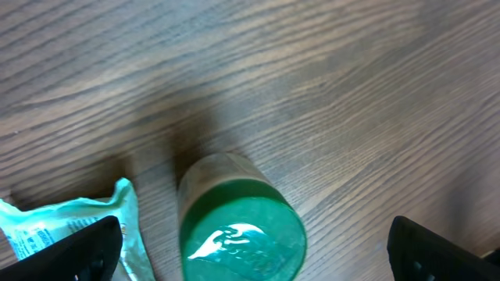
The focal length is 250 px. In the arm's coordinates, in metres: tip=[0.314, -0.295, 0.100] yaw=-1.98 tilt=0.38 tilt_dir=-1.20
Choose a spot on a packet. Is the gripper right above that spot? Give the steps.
Packet: pixel (35, 227)
Where the gripper would land: (235, 206)
Offset right in the picture: about -0.108 m
Offset up in the picture: about -0.029 m
Picture right, in the arm's axes = (cos(yaw), sin(yaw)) = (cos(-1.98), sin(-1.98)) = (-0.398, -0.917)
Picture up, in the arm's axes = (-sin(yaw), cos(yaw)) = (0.917, -0.398)
Move = offset right * picture right + offset up * picture up = -0.108 * (-0.398, -0.917) + (-0.029) * (0.917, -0.398) = (0.016, 0.111) m
Goal = tip + move = (0.314, -0.295) + (0.016, 0.111) = (0.330, -0.184) m
Distance to move = sqrt(0.016^2 + 0.111^2) = 0.112 m
Lined up (within 0.02 m)? 0.112 >= 0.02, so no
